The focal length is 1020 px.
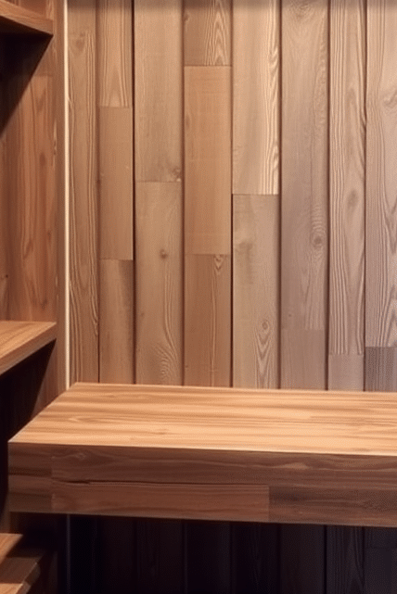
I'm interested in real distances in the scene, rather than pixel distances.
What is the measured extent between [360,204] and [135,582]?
3.35ft

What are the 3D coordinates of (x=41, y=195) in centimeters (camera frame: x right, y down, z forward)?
(-35, -22, 226)

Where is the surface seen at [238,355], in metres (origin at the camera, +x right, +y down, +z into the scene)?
(0.09, 0.13, 2.32)

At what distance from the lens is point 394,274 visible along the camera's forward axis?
2.23 m

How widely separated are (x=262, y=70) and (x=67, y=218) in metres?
0.56

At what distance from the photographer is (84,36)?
2.30m

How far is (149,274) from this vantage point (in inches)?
91.9

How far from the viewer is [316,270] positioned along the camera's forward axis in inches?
89.2

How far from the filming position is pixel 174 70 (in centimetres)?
227

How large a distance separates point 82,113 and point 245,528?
3.35ft

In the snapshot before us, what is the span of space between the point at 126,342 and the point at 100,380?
108mm

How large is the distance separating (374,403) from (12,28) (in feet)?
3.58

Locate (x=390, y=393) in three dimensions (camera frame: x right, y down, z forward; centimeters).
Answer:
(42, 21, 226)

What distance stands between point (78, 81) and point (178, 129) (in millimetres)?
256

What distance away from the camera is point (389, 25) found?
2.18 meters

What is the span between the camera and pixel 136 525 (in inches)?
94.7

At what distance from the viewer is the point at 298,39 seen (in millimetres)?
2217

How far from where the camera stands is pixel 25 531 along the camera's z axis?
227 centimetres
